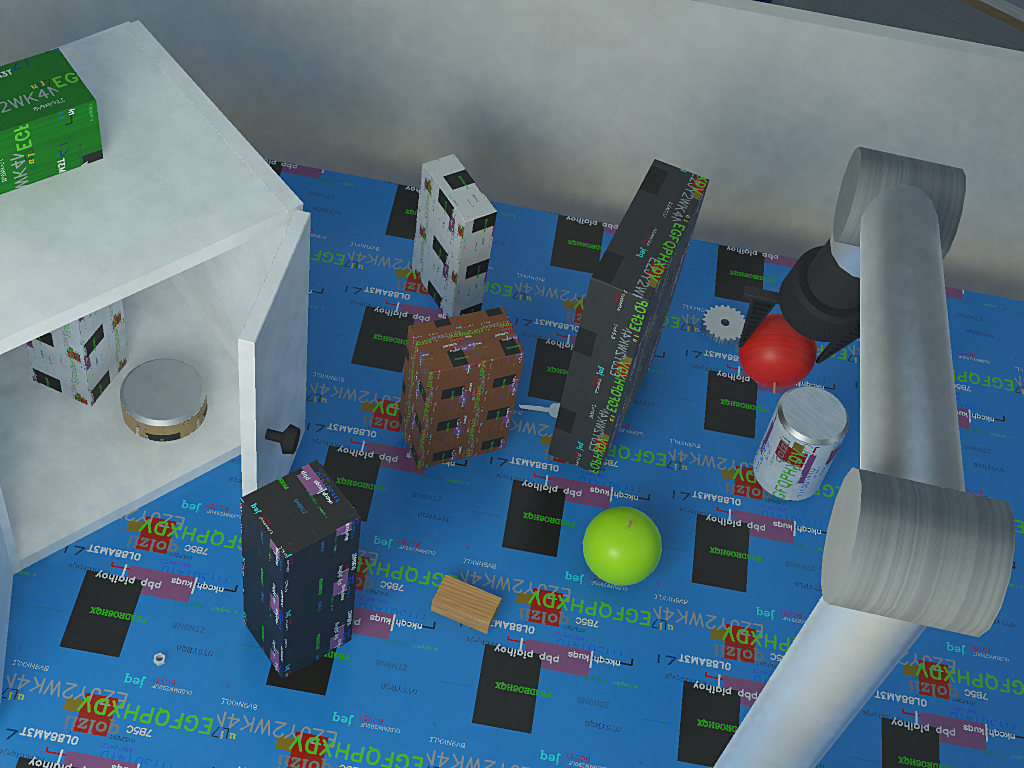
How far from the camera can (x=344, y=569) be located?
53.30 inches

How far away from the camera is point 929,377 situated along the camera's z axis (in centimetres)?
91.4

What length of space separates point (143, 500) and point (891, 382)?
2.813 ft

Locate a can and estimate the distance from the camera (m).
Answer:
[163,400], 1.552 m

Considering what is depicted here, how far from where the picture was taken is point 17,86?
130.5 centimetres

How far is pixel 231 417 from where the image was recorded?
1.592 metres

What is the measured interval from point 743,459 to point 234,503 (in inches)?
21.08

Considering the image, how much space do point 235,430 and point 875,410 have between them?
0.842 metres

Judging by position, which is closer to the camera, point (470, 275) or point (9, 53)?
point (470, 275)

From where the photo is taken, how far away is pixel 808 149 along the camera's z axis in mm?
1821

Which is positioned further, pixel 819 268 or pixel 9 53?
pixel 9 53

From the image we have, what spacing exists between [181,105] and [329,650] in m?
0.521

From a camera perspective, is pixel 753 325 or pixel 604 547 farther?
pixel 604 547

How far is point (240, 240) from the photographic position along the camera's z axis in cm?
133.8

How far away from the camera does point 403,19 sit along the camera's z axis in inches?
69.11

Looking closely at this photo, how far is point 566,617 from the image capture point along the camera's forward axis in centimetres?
151.6

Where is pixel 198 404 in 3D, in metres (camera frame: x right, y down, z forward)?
(-0.313, 0.020, 1.555)

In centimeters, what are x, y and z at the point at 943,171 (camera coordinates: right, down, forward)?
(32.0, -15.8, 115.5)
